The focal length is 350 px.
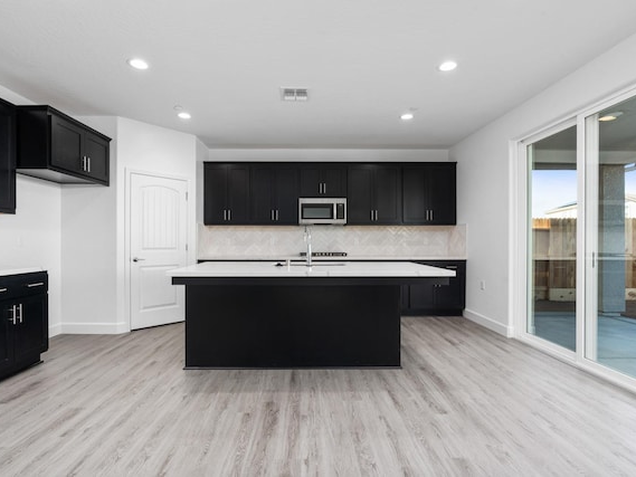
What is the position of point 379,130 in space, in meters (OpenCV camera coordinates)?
(0.85, -1.51, 4.87)

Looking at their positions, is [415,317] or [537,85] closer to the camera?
[537,85]

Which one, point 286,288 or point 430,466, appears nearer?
point 430,466

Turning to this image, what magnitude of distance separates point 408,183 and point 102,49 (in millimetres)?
4398

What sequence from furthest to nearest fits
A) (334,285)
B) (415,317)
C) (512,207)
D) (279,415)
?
(415,317) → (512,207) → (334,285) → (279,415)

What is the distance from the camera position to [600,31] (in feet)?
8.51

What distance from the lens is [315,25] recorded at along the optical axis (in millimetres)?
2473

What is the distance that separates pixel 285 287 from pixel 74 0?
2.52 metres

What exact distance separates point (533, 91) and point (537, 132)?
46cm

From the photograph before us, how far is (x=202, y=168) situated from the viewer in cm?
548

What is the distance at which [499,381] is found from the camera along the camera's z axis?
290 centimetres

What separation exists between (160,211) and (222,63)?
2429 mm

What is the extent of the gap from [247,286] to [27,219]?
2722 mm

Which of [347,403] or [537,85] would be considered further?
[537,85]

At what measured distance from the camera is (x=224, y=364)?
312 cm

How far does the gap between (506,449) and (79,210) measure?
4847mm

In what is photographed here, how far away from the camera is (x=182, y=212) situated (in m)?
4.91

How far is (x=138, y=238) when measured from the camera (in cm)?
445

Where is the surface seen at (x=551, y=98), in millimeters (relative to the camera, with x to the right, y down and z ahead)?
(2289, -1373, 3499)

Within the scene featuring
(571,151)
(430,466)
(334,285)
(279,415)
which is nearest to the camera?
(430,466)

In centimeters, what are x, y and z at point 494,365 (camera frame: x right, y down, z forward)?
(162, 118, 327)

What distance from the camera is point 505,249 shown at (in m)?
4.30

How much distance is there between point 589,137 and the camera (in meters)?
3.17
